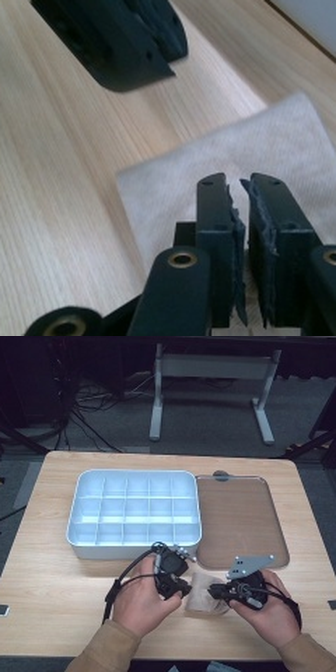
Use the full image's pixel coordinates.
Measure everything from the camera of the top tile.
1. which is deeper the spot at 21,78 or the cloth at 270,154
The spot at 21,78
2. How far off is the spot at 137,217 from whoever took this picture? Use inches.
6.2 in
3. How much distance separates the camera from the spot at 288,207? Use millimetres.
71 mm
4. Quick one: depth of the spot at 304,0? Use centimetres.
17.3 cm
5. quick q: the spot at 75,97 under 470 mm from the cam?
Yes
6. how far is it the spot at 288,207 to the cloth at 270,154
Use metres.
0.091 m
